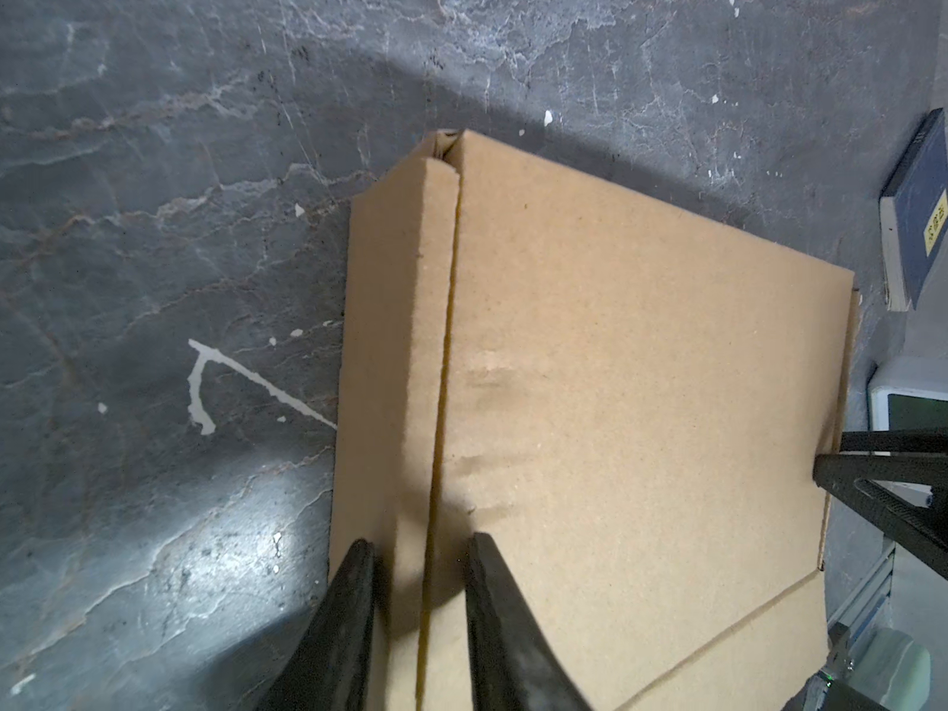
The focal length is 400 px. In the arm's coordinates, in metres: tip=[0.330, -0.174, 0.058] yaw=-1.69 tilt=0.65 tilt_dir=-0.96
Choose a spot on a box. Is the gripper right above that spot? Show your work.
Box: at (597, 354)
Going straight down, the gripper lands at: (417, 567)
Error right in the picture ≈ 0.055 m
Error up in the picture ≈ 0.045 m
Picture right, in the arm's axes = (cos(yaw), sin(yaw)) = (cos(-1.69), sin(-1.69)) = (-0.119, -0.993)
Picture up, in the arm's axes = (-sin(yaw), cos(yaw)) = (0.993, -0.119)
Move = error right × picture right + error up × picture up = 0.055 × (-0.119, -0.993) + 0.045 × (0.993, -0.119) = (0.038, -0.060) m
Goal = tip + move = (0.330, -0.174) + (0.038, -0.060) = (0.368, -0.234) m
Distance to move = √(0.038² + (-0.060)²) = 0.071 m
Lined up (within 0.02 m)? 0.071 ≥ 0.02, so no
